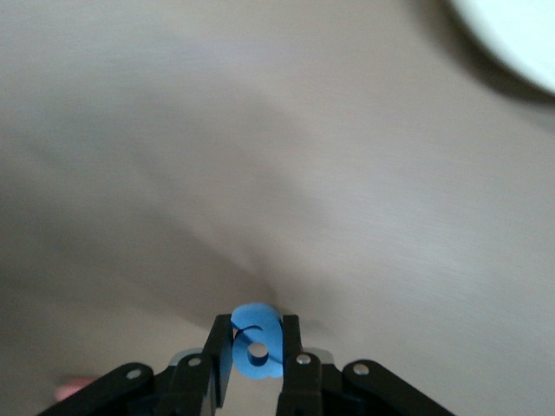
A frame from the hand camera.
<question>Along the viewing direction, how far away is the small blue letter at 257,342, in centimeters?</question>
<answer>14.2cm.</answer>
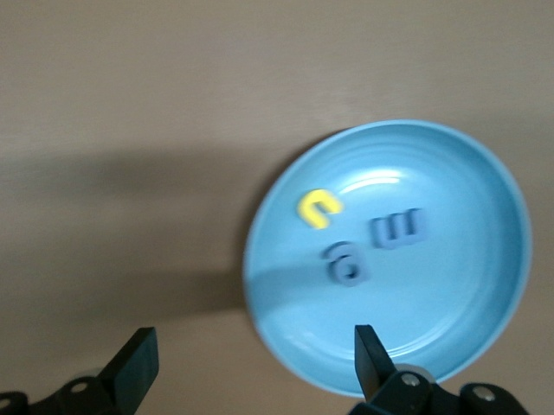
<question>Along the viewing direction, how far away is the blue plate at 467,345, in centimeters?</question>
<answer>24.8cm.</answer>
